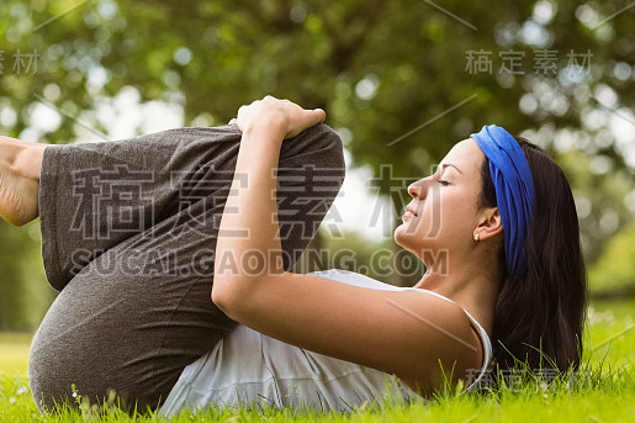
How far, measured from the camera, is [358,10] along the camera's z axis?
12.8 m

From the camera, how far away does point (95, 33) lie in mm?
11841

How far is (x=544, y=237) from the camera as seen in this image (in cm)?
339

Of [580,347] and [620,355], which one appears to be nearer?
[580,347]

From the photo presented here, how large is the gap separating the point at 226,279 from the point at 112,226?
2.24 feet

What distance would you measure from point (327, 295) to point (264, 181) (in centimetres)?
46

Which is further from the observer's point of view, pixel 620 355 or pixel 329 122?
pixel 329 122

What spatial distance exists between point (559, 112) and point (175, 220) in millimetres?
12407

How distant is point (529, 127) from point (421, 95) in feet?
8.13

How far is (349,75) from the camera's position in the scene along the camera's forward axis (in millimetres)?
12312

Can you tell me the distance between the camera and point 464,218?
338 centimetres

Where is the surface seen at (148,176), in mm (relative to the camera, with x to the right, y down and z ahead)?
(-667, -136, 3122)

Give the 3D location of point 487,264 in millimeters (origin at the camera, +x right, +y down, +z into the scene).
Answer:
(714, 224, 3441)

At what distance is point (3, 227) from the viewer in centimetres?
3099

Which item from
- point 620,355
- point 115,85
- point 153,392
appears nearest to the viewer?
point 153,392

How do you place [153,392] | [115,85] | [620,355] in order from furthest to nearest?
1. [115,85]
2. [620,355]
3. [153,392]

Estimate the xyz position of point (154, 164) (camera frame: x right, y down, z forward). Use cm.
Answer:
(-64, -19, 313)

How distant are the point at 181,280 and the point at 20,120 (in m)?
9.25

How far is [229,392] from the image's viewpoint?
317 cm

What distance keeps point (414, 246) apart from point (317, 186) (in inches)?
21.5

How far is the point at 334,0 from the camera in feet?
42.7

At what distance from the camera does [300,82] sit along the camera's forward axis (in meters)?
11.1

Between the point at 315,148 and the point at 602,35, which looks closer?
the point at 315,148
